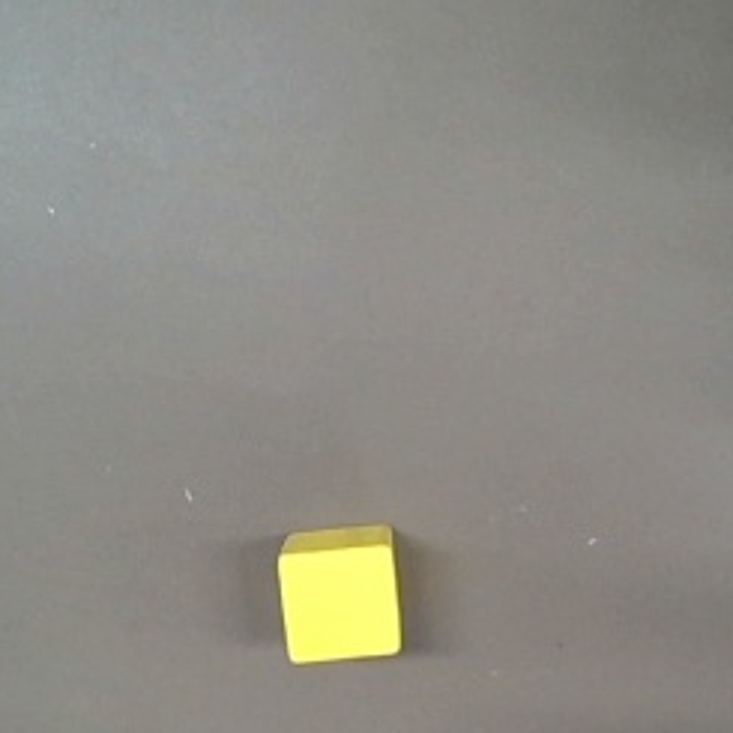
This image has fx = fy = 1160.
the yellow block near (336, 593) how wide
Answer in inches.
Best guess: 2.1 in.
